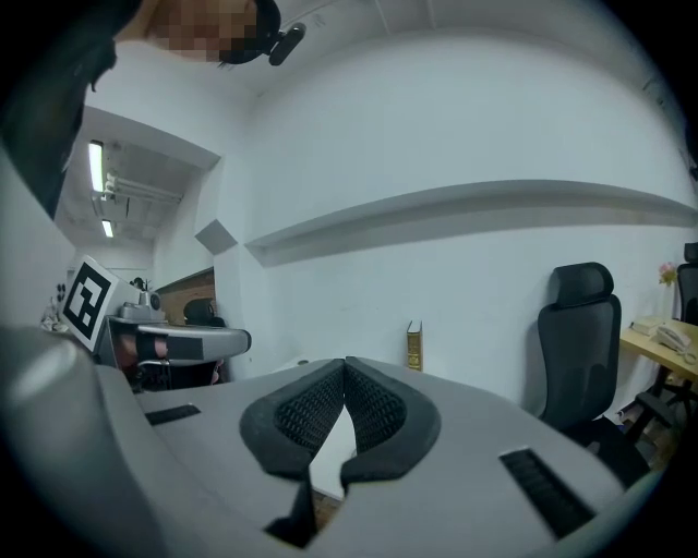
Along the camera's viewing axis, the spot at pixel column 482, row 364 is 550 millimetres out.
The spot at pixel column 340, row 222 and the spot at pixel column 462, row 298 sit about 651 millimetres from each other.
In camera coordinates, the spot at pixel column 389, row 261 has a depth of 723 millimetres.
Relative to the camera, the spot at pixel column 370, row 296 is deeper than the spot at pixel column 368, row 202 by 156 millimetres.
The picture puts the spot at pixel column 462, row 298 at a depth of 599 millimetres.
